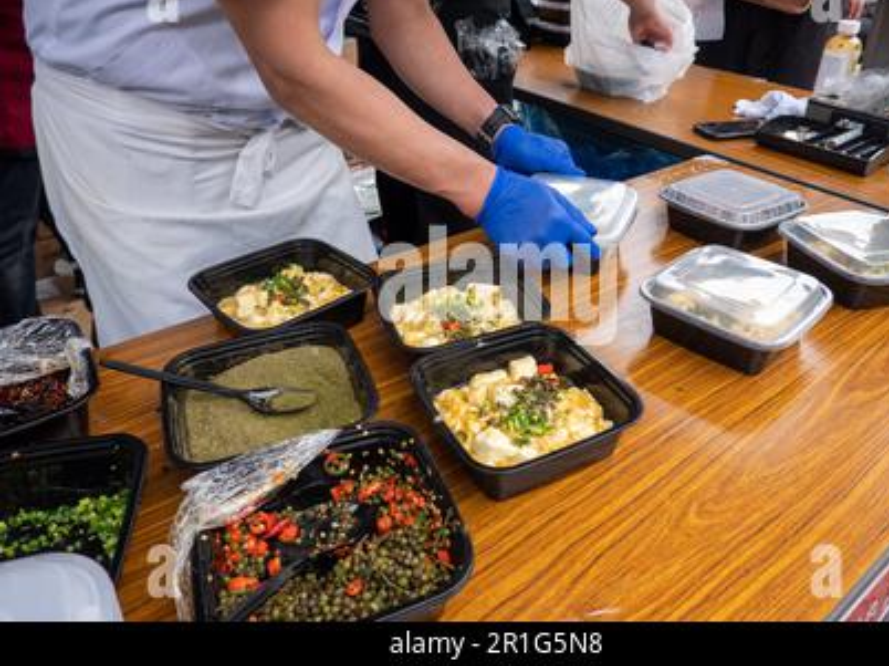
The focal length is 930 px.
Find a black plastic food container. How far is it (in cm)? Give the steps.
Position in the image: (323, 483)
Opposite edges: (191, 560), (454, 501)
Apparent span = √((454 − 191)² + (560 − 501)²) = 270 px
Actual span ≈ 19.0 cm
Depth = focal length × actual span / apparent span = 930 × 19.0 / 270 = 65.4 cm
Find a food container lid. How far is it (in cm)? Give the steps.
Position in the image: (739, 297)
Opposite edges: (644, 282), (823, 313)
Apparent span = √((823 − 644)² + (313 − 282)²) = 182 px
Actual span ≈ 16.1 cm
Depth = focal length × actual span / apparent span = 930 × 16.1 / 182 = 82.3 cm
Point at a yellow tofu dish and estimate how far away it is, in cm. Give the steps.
Position in the image: (520, 412)
Opposite edges: (441, 417), (602, 410)
Apparent span = √((602 − 441)² + (417 − 410)²) = 161 px
Actual span ≈ 12.4 cm
Depth = focal length × actual span / apparent span = 930 × 12.4 / 161 = 71.6 cm
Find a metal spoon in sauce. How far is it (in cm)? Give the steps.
Position in the image: (248, 397)
Opposite edges: (100, 363), (317, 401)
Apparent span = √((317 − 100)² + (401 − 363)²) = 220 px
Actual span ≈ 17.3 cm
Depth = focal length × actual span / apparent span = 930 × 17.3 / 220 = 73.1 cm
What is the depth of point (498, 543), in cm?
64.7
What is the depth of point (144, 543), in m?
0.642
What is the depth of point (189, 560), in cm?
59.7
